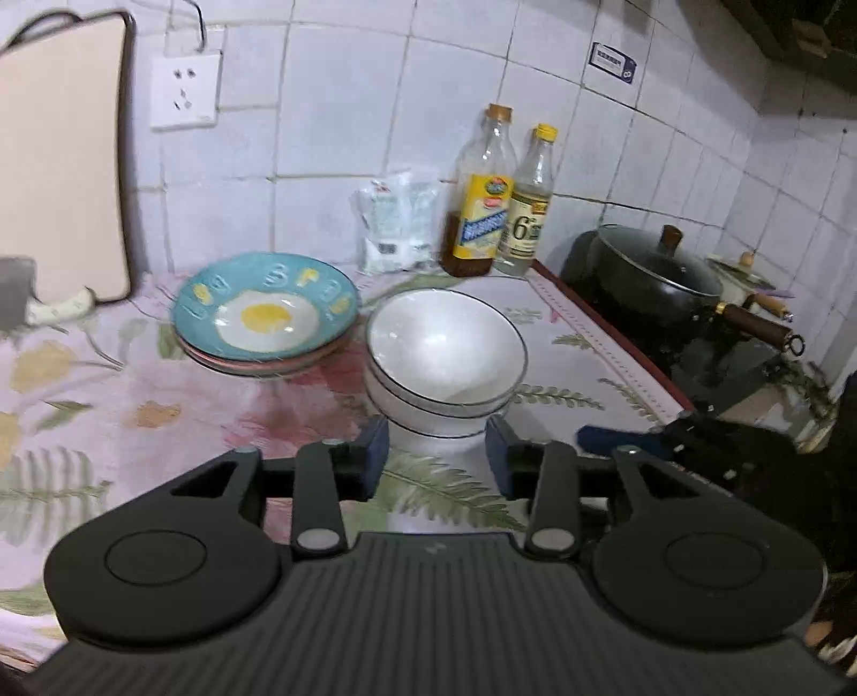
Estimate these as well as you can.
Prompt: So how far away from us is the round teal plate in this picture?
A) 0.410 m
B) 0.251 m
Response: A

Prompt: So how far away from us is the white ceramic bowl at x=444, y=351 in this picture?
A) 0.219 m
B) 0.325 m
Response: B

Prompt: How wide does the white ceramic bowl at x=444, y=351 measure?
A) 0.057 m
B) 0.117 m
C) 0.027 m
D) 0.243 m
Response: B

